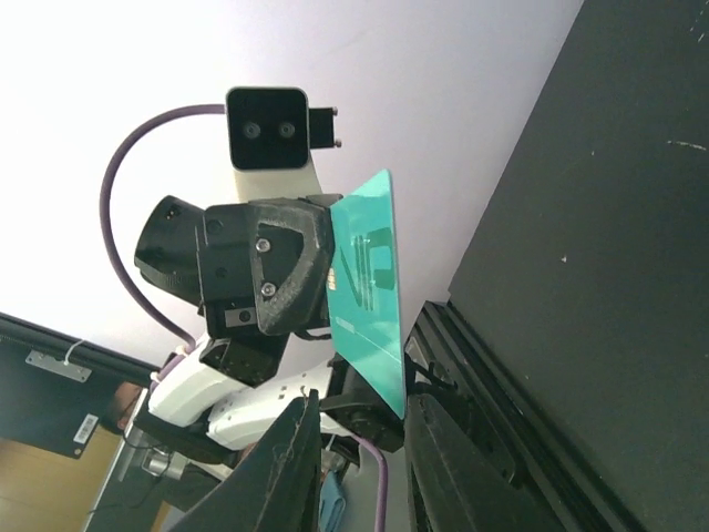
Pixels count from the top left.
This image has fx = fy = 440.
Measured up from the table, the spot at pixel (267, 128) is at 0.268 m.
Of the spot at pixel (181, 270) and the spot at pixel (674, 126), the spot at pixel (181, 270) is higher.
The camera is 0.230 m above the table.
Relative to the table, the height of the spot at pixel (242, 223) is 0.262 m.
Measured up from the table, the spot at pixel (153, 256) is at 0.316 m.
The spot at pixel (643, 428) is 0.000 m above the table.
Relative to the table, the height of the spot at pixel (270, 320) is 0.231 m.
